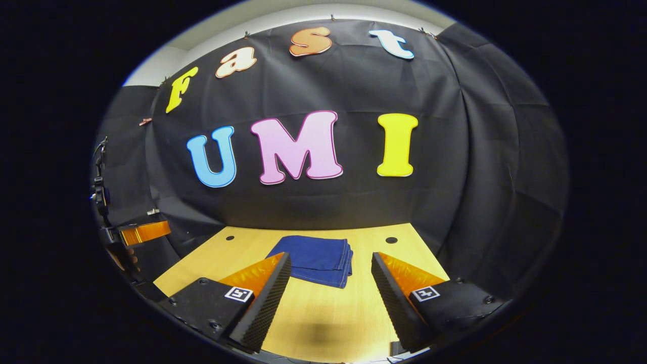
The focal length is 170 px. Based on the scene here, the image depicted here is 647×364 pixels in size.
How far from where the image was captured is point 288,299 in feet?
1.269

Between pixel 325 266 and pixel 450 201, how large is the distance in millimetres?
716

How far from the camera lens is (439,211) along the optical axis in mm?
687

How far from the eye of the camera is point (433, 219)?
0.704 m

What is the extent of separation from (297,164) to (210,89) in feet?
2.337

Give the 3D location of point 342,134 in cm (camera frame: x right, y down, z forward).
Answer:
(7.4, -23.9, 63.3)

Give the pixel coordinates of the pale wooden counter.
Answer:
[323, 313]

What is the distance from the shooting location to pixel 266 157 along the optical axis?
2.197ft

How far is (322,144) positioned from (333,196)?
10.36 inches

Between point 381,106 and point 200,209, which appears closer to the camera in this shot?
point 381,106

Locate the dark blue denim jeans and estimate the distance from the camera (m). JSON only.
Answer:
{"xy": [314, 259], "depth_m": 0.570}

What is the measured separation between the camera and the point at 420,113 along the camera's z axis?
567mm

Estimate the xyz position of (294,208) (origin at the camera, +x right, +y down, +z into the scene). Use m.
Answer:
(-0.143, 0.119, 0.757)

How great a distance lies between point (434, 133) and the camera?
58.7 cm

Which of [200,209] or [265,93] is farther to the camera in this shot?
[200,209]

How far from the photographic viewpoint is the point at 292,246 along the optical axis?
26.12 inches

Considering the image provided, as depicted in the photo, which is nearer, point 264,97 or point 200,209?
point 264,97

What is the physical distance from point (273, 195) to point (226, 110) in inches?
21.34

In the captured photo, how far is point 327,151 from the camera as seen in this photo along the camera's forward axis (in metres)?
0.653
